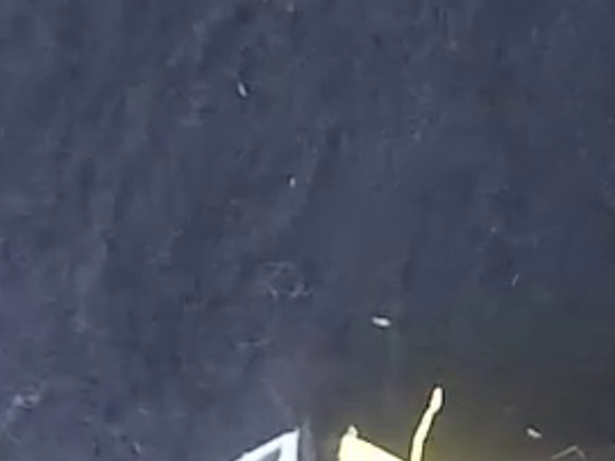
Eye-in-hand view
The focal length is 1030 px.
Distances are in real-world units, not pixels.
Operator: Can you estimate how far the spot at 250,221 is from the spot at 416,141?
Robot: Best guess: 0.024 m.
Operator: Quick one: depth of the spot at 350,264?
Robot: The spot at 350,264 sits about 0.137 m away.
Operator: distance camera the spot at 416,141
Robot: Roughly 0.138 m from the viewpoint.
